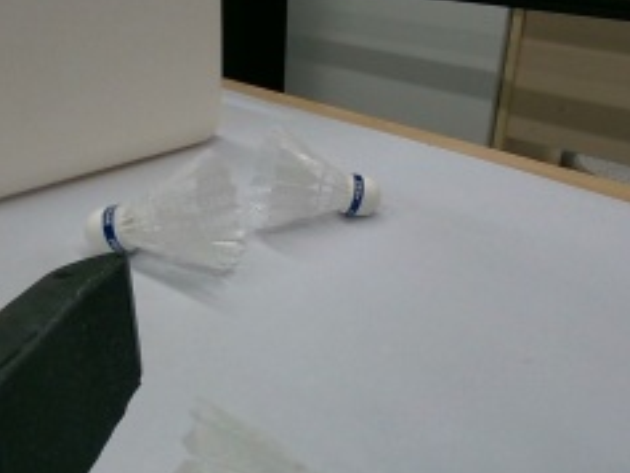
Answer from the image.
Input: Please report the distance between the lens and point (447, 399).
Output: 223 millimetres
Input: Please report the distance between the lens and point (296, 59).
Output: 1862 millimetres
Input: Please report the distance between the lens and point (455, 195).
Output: 409 millimetres
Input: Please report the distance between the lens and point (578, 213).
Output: 386 millimetres
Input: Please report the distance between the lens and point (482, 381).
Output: 233 millimetres
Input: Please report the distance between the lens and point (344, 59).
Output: 1751 millimetres
